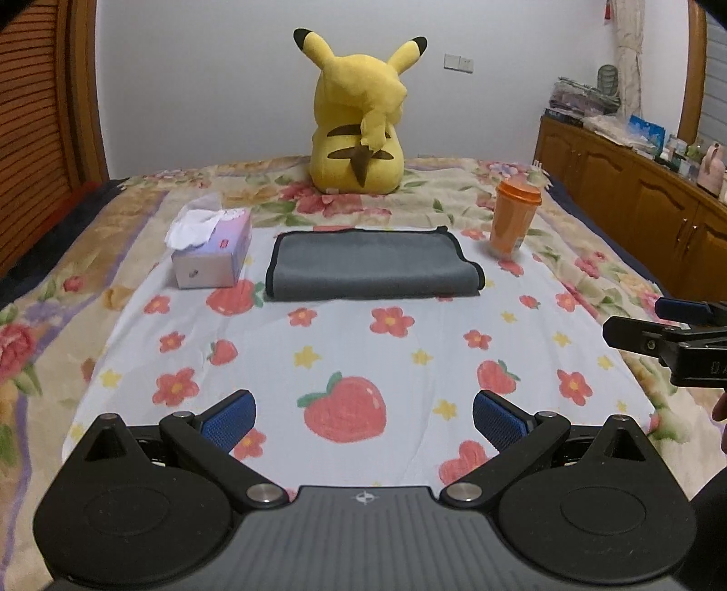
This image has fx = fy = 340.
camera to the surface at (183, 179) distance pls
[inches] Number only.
32.1

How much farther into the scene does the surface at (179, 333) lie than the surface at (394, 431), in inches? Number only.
2.7

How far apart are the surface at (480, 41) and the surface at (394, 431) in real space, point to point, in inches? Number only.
76.8

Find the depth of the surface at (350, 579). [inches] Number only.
1.5

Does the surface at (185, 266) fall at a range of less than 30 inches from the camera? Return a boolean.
True

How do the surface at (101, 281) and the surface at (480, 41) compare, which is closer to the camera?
surface at (101, 281)

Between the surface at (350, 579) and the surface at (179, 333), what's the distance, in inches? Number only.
15.4

